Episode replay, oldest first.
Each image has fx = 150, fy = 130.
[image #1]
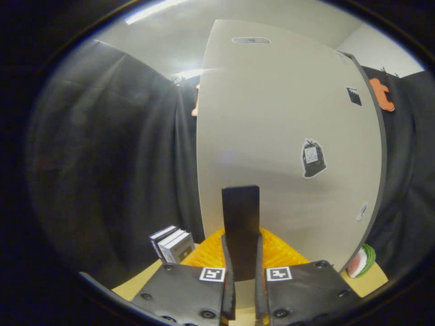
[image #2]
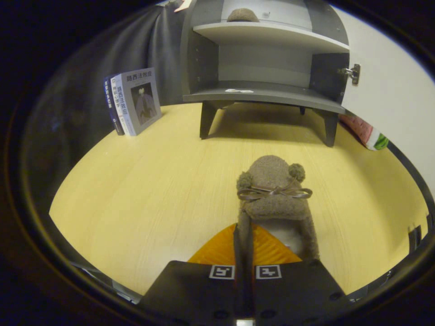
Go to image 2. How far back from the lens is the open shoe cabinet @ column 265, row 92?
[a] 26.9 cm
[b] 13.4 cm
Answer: [a]
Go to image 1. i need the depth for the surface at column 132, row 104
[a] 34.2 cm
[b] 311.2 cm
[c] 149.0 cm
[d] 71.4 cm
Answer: [d]
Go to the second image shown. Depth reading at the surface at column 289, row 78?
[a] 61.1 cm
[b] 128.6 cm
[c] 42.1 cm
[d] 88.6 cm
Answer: [c]
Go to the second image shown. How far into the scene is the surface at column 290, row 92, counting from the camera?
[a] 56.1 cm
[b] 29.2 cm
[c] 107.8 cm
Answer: [b]
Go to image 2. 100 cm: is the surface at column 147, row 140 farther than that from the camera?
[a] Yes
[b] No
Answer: [b]
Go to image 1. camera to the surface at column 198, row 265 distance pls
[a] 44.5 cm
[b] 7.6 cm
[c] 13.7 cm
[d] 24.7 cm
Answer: [b]
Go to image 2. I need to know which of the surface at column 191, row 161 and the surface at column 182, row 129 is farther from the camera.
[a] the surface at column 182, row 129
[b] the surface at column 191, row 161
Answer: [a]
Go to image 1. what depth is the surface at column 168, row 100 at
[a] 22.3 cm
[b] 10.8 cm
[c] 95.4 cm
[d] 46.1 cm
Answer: [c]
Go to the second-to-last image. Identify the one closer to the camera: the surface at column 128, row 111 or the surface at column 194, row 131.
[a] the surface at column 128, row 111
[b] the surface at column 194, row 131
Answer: [a]
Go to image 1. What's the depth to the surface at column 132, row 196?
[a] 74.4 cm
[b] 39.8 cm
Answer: [a]
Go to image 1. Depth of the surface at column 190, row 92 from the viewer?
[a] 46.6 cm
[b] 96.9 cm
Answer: [b]
